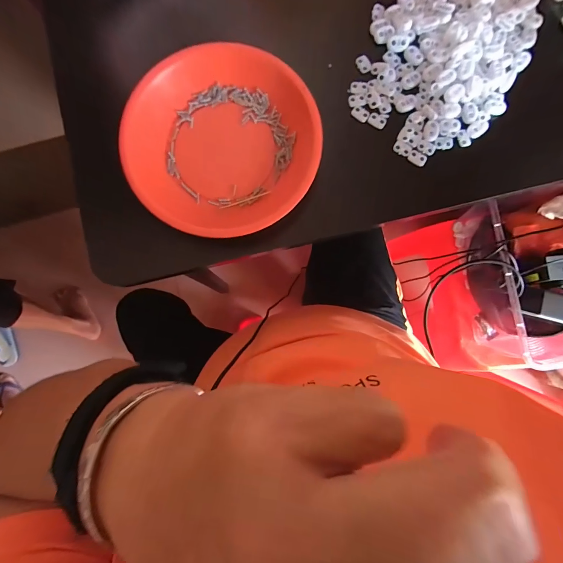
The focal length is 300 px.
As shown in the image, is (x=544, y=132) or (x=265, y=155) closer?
(x=265, y=155)

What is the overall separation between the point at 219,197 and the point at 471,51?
1.011ft

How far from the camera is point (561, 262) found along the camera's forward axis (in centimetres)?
53.3

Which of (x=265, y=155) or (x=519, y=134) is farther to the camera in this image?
(x=519, y=134)

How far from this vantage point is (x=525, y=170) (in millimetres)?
423

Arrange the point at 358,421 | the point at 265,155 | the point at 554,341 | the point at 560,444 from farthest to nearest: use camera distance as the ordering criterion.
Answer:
the point at 554,341 → the point at 265,155 → the point at 560,444 → the point at 358,421

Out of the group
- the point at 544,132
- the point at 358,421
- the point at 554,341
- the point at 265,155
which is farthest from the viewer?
the point at 554,341

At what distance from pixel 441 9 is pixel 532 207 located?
1.375 feet

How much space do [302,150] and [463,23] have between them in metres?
0.224

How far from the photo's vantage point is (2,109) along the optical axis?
1277 mm

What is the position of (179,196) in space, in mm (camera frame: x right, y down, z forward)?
(-107, -87, 311)

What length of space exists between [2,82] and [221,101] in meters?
1.573

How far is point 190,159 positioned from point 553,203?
648 mm

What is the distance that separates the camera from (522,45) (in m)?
0.342

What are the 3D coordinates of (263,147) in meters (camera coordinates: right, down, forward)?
(-0.019, -0.142, 0.327)

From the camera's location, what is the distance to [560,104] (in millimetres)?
369

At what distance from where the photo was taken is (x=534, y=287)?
1.854 ft

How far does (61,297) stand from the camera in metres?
1.010

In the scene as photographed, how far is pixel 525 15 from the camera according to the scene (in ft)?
1.121

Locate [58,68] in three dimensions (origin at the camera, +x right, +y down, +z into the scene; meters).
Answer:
(-0.244, -0.231, 0.331)

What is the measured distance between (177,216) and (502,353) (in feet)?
2.130

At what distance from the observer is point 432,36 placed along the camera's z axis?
0.336m

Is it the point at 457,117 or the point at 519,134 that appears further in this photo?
the point at 519,134
